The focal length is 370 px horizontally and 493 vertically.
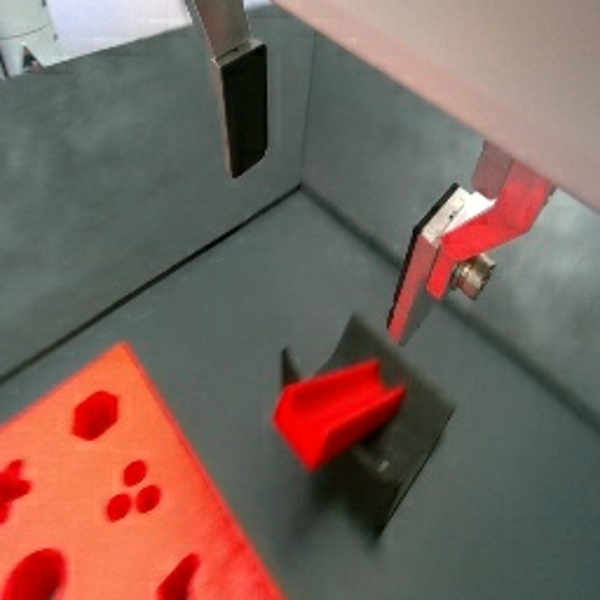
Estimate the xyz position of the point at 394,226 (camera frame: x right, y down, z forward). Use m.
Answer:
(0.135, -0.076, 0.484)

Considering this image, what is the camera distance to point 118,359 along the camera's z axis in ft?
1.080

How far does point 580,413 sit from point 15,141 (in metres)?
0.620

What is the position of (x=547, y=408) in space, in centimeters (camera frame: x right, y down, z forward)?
(26.1, 8.2, 37.2)

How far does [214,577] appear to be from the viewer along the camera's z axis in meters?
0.238

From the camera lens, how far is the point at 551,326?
0.388 m

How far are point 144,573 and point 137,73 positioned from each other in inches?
16.11

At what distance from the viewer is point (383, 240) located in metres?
0.490

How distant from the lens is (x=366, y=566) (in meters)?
0.290

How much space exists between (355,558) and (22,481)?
0.259 metres

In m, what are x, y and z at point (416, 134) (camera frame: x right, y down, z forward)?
(0.163, -0.167, 0.485)

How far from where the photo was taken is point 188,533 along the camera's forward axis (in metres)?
0.252

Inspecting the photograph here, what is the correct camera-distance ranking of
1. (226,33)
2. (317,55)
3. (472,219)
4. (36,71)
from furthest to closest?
(317,55)
(36,71)
(226,33)
(472,219)

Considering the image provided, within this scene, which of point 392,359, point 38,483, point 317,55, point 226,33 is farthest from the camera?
point 317,55

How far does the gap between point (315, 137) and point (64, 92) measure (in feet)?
1.083

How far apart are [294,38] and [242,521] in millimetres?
515

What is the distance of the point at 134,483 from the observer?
0.914ft

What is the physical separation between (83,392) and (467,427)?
1.167 feet

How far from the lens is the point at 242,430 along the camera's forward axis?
351mm

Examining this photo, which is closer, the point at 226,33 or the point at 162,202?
the point at 226,33

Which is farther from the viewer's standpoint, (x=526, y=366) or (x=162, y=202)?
(x=162, y=202)

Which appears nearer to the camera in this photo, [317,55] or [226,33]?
[226,33]

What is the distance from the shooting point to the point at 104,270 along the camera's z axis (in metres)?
0.420
